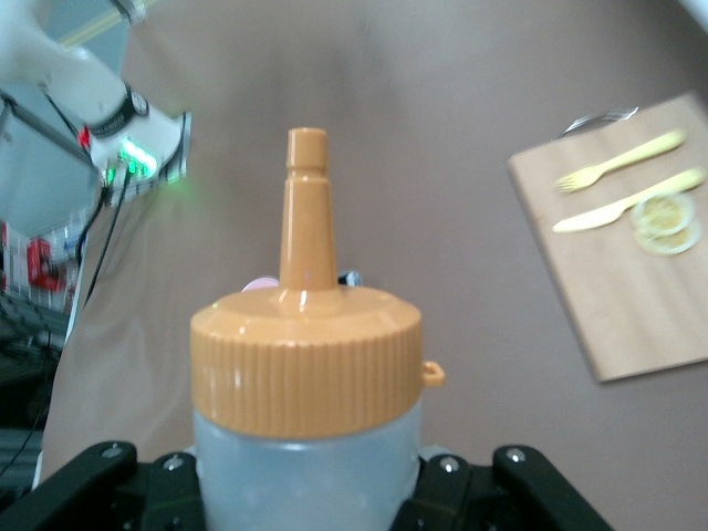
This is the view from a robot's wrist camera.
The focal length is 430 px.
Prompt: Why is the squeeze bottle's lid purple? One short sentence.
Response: The squeeze bottle's lid is orange, not purple.

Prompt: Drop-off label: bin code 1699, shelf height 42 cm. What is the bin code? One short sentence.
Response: The bin code is 1699.

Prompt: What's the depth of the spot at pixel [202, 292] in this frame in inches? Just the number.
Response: 29.8

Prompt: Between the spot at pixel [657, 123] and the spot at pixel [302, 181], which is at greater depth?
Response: spot at pixel [657, 123]

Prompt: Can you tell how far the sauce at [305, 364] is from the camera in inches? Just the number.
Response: 3.0

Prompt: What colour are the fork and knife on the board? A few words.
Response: Pale yellow

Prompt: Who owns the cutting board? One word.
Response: Unknown

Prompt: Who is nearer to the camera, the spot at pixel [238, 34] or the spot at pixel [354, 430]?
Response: spot at pixel [354, 430]

